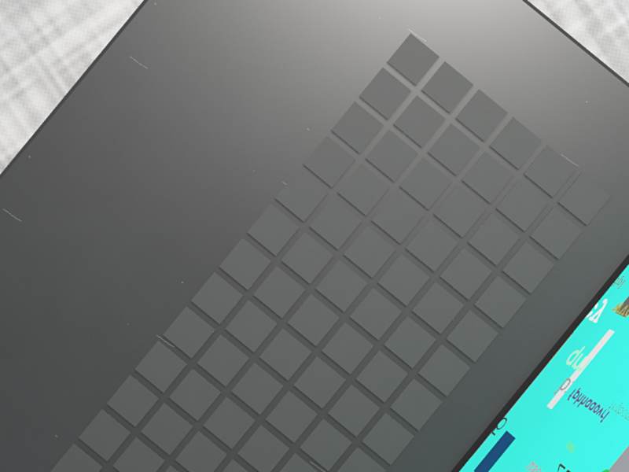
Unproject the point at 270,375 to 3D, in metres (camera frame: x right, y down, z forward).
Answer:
(-0.019, 0.060, 0.605)

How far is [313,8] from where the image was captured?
1.993 ft

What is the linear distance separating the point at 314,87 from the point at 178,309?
0.112 meters

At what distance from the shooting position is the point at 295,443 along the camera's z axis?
605mm

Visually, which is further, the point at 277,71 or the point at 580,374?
the point at 277,71

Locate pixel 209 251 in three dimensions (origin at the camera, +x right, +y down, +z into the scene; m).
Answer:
(-0.045, 0.007, 0.606)

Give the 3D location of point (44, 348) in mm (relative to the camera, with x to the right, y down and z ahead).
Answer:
(-116, 48, 606)

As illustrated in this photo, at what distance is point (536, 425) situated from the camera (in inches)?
22.26

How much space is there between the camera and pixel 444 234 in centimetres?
60.5

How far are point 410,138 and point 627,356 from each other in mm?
136

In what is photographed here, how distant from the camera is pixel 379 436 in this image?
0.604m

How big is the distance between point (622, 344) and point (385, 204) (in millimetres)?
119

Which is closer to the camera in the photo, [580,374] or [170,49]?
[580,374]

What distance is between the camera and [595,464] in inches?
19.88

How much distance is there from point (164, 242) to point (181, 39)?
0.288ft

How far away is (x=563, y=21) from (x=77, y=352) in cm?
25.6

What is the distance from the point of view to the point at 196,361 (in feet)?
1.987

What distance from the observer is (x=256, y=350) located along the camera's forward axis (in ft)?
1.987

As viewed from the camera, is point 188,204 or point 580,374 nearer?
point 580,374

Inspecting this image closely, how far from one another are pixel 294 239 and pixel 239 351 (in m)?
0.053

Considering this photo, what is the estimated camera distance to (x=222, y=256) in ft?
1.989
